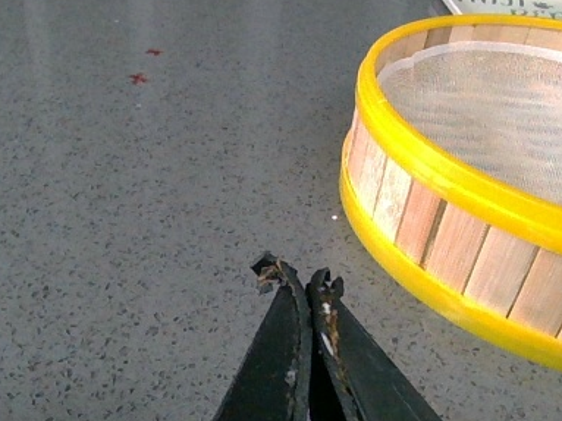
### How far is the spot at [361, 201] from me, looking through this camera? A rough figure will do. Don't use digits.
Twenty-seven centimetres.

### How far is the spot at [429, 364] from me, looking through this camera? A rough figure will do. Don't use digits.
Twenty-three centimetres.

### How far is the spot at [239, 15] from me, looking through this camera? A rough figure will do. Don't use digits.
Fifty-two centimetres.

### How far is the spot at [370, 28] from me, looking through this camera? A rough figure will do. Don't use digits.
Fifty-three centimetres.

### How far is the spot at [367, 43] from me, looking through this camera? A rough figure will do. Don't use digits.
Forty-nine centimetres.

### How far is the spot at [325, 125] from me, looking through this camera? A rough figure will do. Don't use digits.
Thirty-seven centimetres.

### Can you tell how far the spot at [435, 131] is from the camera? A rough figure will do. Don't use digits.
Thirty-one centimetres.

